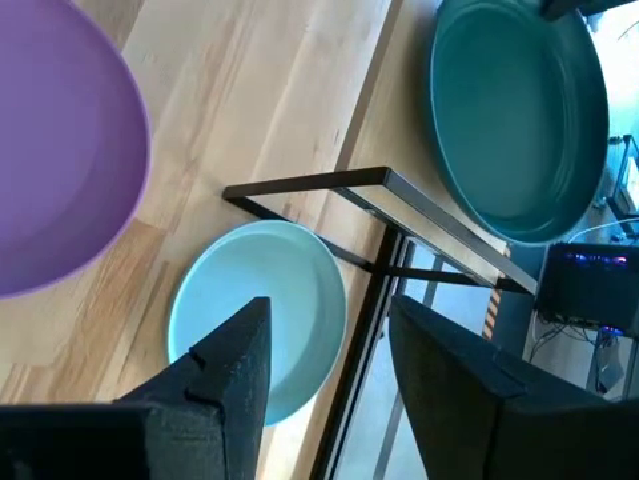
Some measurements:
Need the closer of the spot at pixel (x=575, y=342) and the spot at pixel (x=424, y=95) to the camera. -> the spot at pixel (x=424, y=95)
Determine whether the spot at pixel (x=637, y=155) or the spot at pixel (x=261, y=134) is closer to the camera. -> the spot at pixel (x=261, y=134)
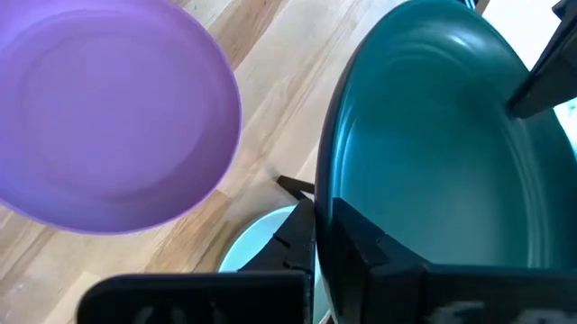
Need the closer of the spot at pixel (x=420, y=26) and the spot at pixel (x=26, y=234) to the camera. -> the spot at pixel (x=420, y=26)
Determine whether the spot at pixel (x=480, y=210) or the spot at pixel (x=432, y=301) is closer to the camera. -> the spot at pixel (x=432, y=301)
